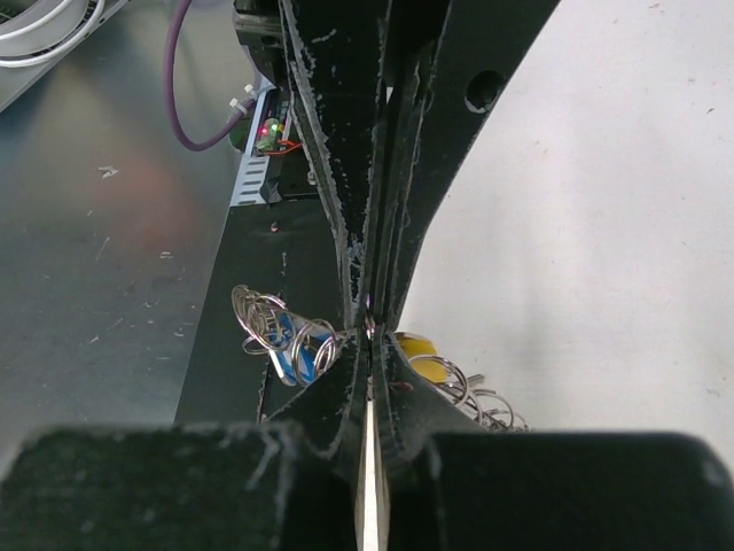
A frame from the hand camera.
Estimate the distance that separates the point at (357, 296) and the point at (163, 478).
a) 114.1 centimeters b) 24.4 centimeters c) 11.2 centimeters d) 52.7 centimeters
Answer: c) 11.2 centimeters
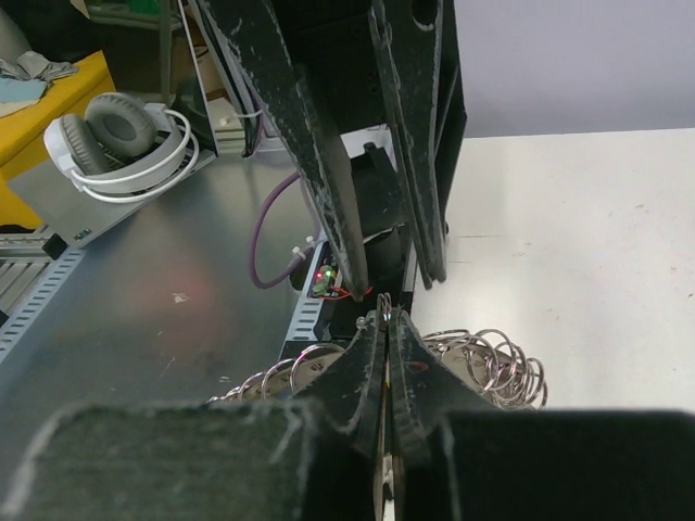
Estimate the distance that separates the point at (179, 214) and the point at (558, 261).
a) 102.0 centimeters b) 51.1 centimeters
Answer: b) 51.1 centimeters
